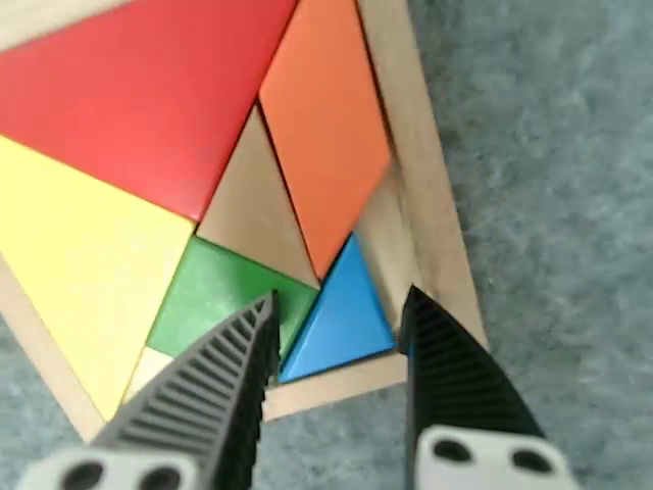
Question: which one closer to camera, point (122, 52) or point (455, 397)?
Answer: point (455, 397)

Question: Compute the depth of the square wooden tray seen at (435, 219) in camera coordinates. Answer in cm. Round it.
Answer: 12 cm

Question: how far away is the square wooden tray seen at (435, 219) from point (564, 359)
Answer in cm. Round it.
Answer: 6 cm

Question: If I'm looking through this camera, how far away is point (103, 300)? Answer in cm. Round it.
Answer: 13 cm

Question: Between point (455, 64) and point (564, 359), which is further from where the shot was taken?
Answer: point (564, 359)

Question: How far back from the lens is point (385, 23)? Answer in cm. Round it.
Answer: 10 cm

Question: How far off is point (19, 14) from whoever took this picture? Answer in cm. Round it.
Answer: 10 cm

